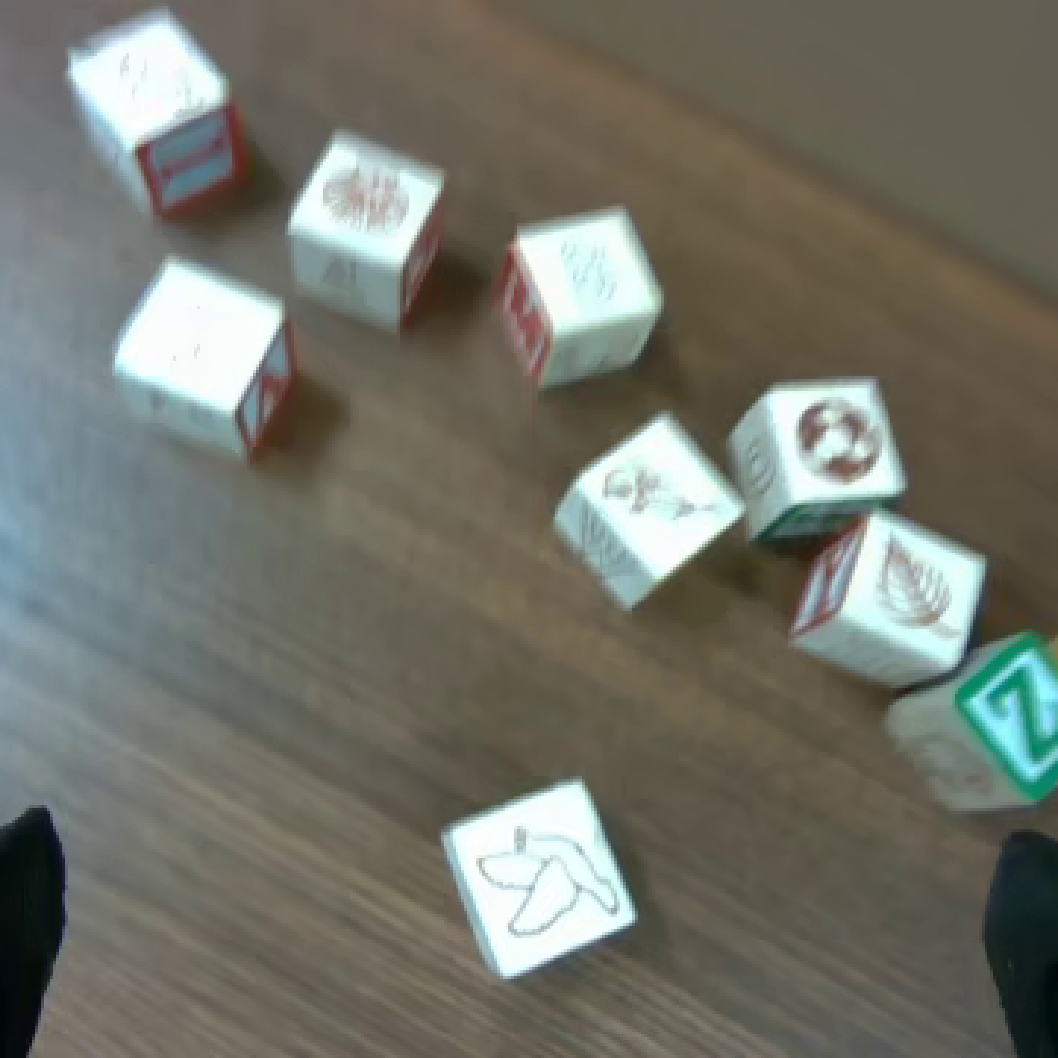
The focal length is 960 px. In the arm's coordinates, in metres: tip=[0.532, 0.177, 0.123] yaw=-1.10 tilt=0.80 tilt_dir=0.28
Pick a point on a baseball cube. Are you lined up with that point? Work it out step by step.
Baseball cube: pixel (580, 295)
Going straight down, the gripper lands at: (418, 878)
Gap right in the picture ~ 0.032 m
Gap up in the picture ~ 0.138 m
Picture right, in the arm's axes = (cos(yaw), sin(yaw)) = (cos(-1.10), sin(-1.10)) = (0.454, -0.891)
Picture up, in the arm's axes = (-sin(yaw), cos(yaw)) = (0.891, 0.454)
Move = gap right * picture right + gap up * picture up = 0.032 * (0.454, -0.891) + 0.138 * (0.891, 0.454) = (0.137, 0.034) m
Target = tip + move = (0.532, 0.177) + (0.137, 0.034) = (0.669, 0.211) m
Length of the move = sqrt(0.137**2 + 0.034**2) = 0.141 m
Lined up (within 0.02 m)? 0.141 >= 0.02, so no
